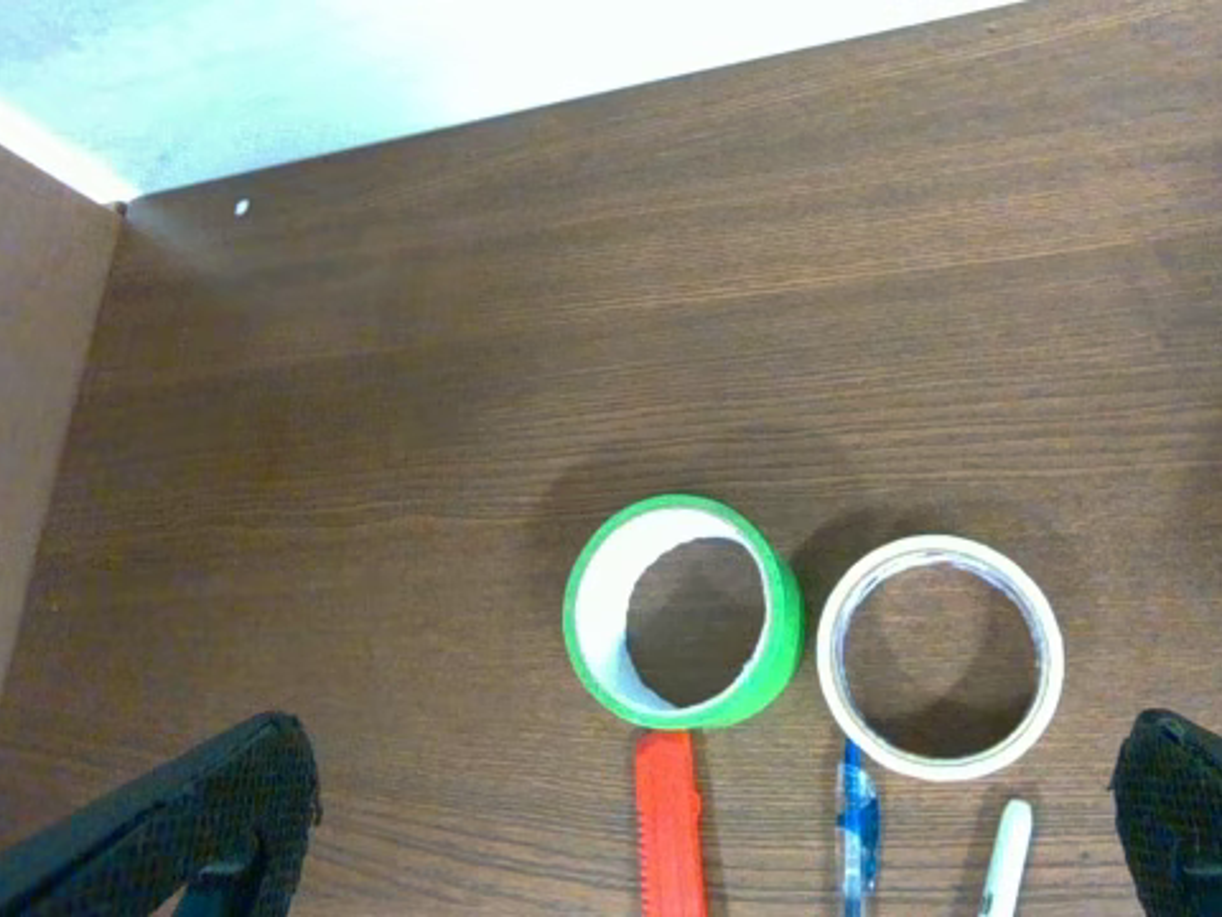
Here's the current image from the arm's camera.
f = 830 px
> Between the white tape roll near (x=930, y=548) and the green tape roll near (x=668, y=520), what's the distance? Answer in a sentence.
The green tape roll near (x=668, y=520) lies at a distance from the white tape roll near (x=930, y=548) of about 0.108m.
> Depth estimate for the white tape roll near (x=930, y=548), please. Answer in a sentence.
Seen from the camera, the white tape roll near (x=930, y=548) lies at a depth of 0.329m.
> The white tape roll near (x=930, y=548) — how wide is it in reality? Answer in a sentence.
Side to side, the width of the white tape roll near (x=930, y=548) is about 0.090m.
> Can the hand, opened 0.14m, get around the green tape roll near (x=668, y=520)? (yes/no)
Yes.
